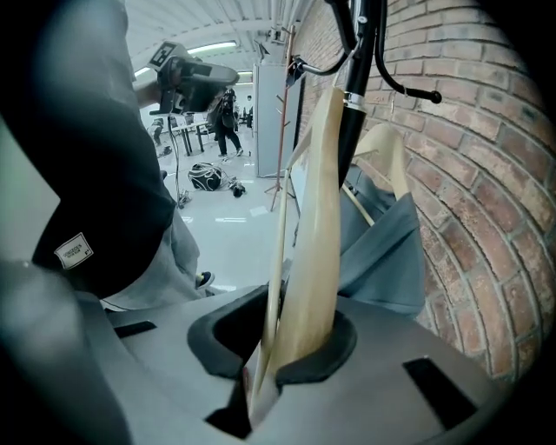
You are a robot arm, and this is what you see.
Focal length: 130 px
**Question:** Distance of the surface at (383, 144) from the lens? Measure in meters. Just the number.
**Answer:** 0.154

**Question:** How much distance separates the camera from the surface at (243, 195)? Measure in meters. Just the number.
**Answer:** 1.654

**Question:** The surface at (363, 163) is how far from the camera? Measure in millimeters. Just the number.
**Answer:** 478

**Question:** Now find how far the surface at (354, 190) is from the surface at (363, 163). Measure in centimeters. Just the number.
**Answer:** 34.4

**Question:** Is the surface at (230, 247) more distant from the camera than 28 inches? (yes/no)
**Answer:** Yes

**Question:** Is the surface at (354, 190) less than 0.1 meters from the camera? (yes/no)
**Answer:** No

